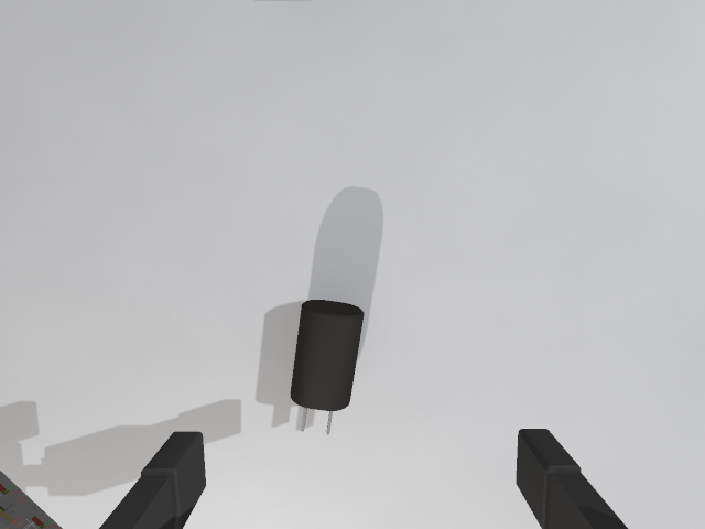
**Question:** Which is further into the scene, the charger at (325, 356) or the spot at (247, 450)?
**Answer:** the spot at (247, 450)

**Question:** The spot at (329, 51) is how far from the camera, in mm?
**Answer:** 182 millimeters

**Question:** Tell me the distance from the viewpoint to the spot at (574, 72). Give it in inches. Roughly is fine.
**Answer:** 7 inches

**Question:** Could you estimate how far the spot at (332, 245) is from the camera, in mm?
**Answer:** 199 millimeters

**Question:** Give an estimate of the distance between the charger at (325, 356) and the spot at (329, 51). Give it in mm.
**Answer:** 136 millimeters

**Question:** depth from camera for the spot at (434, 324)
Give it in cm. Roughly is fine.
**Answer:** 21 centimeters

